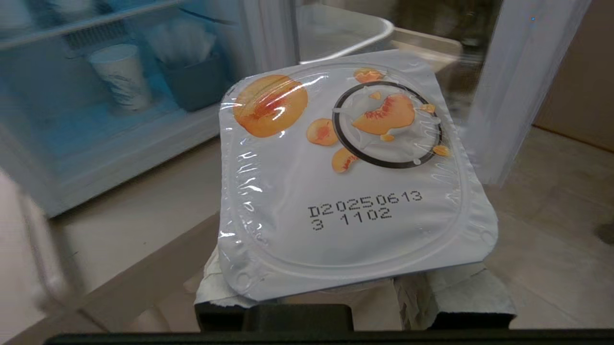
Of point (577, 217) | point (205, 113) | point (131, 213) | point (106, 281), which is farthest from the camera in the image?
point (577, 217)

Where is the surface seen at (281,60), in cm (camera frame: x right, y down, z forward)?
(-3.9, -16.6, 46.0)

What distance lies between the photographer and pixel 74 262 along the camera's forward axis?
0.373m

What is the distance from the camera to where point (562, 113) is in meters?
1.583

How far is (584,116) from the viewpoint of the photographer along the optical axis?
152.2 centimetres

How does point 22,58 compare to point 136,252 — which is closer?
point 136,252

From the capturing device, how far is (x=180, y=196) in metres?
0.447

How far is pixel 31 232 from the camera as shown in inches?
14.81

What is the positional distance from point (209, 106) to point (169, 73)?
0.273 feet

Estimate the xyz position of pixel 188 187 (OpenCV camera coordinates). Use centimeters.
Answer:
(-17.5, 2.2, 45.8)

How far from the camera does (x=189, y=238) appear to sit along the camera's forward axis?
1.343 ft

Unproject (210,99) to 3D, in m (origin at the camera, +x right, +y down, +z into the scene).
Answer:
(-0.158, -0.119, 0.508)

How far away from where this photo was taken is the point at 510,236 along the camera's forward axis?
1.330 meters

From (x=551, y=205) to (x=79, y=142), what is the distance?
5.871ft

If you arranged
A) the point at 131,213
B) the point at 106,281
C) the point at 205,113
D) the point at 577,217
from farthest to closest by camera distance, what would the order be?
the point at 577,217 > the point at 205,113 > the point at 131,213 > the point at 106,281

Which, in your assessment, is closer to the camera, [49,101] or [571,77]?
[49,101]

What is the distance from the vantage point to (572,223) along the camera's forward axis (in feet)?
4.529

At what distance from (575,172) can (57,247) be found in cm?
207.2

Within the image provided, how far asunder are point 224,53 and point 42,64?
275 millimetres

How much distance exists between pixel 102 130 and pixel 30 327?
0.931 ft

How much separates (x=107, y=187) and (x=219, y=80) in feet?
0.753

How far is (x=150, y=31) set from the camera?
1.504 ft
